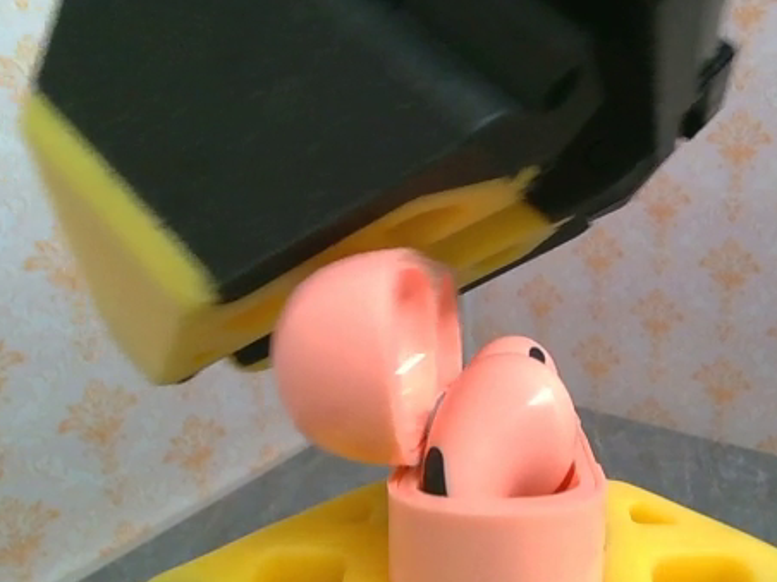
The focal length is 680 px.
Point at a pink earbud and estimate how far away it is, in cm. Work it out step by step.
Position in the image: (504, 423)
Edge pixels: (432, 417), (576, 417)
Size in pixels = 576 - 432 = 144 px
Actual size ≈ 1.3 cm
Depth = focal length · actual size / size in pixels = 680 · 1.3 / 144 = 6.1 cm
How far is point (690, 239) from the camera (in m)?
0.679
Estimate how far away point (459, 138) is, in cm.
6.3
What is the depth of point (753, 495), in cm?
55.5
